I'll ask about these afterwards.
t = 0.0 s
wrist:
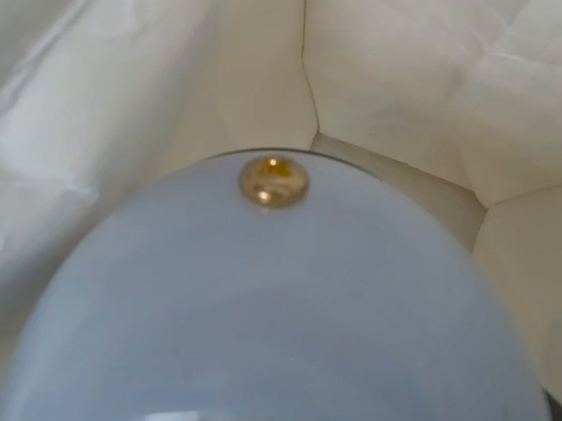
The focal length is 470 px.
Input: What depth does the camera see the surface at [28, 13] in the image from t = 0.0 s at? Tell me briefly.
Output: 6 cm.
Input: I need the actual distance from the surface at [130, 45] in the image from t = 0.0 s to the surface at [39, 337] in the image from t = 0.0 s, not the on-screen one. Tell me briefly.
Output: Estimated: 4 cm.
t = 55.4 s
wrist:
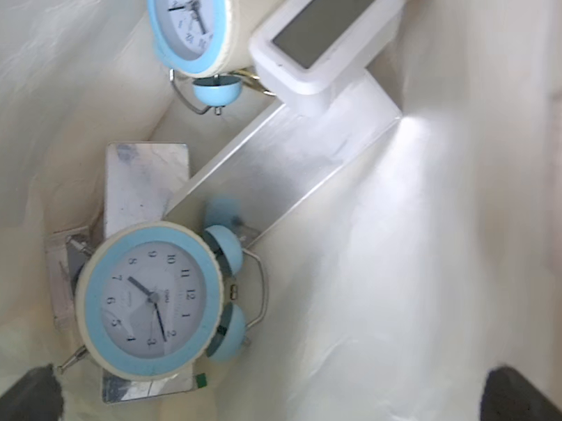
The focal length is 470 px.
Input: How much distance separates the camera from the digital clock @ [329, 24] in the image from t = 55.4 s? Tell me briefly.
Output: Depth: 25 cm.
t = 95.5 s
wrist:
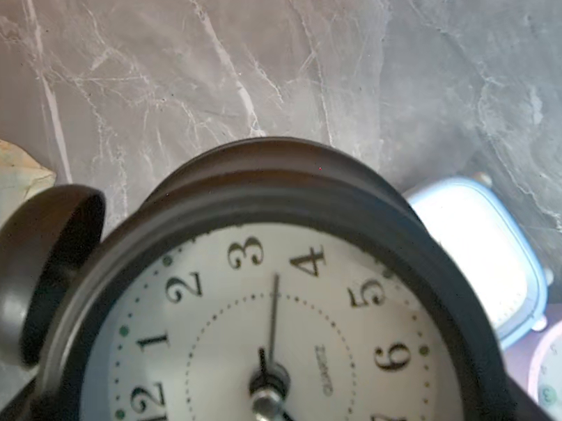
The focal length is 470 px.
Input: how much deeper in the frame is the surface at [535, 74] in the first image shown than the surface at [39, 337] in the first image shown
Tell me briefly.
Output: Something like 6 cm.
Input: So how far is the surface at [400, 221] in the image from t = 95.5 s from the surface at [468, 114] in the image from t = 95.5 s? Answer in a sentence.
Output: My estimate is 27 cm.
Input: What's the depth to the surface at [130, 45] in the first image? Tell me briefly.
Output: Depth: 8 cm.
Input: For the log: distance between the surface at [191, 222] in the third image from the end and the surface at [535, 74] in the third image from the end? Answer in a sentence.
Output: I get 11 cm.
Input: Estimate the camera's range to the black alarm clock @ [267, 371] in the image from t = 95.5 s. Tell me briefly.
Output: About 10 cm from the camera.
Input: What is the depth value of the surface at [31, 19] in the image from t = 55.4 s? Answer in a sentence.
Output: I'd estimate 22 cm.
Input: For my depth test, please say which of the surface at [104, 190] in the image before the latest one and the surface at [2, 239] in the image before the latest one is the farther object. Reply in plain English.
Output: Farther: the surface at [104, 190] in the image before the latest one
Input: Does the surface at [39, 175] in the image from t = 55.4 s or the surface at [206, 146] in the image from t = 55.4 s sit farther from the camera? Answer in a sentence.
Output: The farther one is the surface at [206, 146] in the image from t = 55.4 s.
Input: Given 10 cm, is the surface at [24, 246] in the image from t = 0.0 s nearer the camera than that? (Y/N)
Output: Y
